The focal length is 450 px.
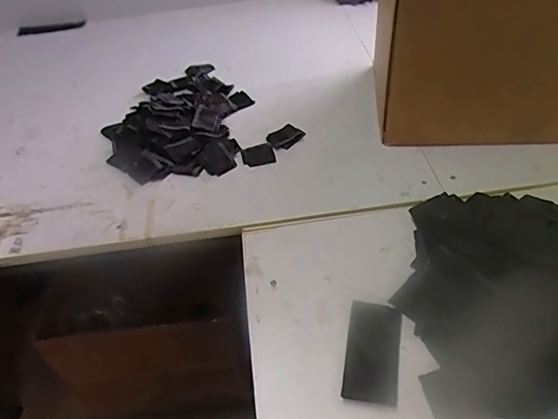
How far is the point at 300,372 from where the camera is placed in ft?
1.550

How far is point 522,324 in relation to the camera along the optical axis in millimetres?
459

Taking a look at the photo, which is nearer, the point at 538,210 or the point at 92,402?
the point at 538,210

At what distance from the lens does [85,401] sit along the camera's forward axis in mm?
1058

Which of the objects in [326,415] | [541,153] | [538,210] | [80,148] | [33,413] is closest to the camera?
[326,415]

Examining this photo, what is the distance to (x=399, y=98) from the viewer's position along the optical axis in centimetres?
69.6

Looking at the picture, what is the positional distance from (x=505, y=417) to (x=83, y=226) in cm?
60.2

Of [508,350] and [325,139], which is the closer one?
[508,350]

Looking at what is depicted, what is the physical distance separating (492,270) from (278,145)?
15.97 inches

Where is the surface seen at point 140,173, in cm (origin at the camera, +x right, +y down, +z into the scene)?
(-23.8, -6.2, 77.0)

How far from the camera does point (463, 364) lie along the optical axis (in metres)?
0.462

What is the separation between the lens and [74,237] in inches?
26.48

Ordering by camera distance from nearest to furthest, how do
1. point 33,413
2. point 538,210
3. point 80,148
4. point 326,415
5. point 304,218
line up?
point 326,415 < point 538,210 < point 304,218 < point 80,148 < point 33,413

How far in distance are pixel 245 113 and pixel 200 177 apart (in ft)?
0.691

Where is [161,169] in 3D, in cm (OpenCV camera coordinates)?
(-20.0, -6.8, 76.2)

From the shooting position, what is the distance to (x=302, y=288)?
560mm

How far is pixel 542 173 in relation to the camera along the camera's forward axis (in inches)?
26.85

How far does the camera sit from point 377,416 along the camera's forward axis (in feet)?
1.430

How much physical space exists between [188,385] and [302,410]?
0.613m

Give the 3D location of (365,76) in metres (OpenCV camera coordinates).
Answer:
(0.175, -0.269, 0.906)

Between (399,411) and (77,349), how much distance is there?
68.1 cm

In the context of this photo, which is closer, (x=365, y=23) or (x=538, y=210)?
(x=538, y=210)

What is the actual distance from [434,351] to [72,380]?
0.778m
